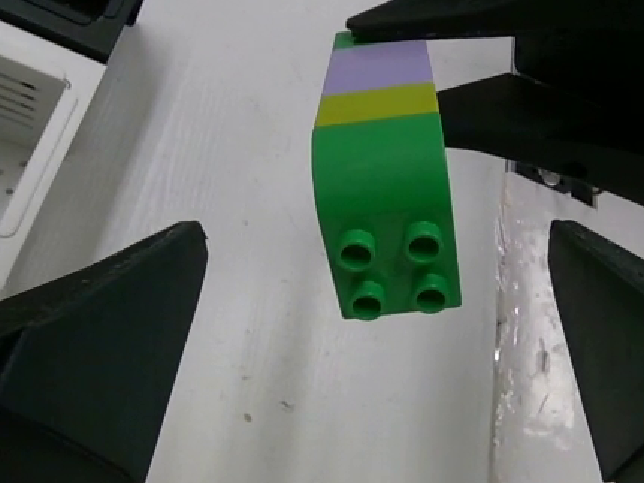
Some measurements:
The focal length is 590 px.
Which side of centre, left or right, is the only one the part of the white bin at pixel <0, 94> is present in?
Left
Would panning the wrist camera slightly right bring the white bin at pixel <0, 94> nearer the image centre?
No
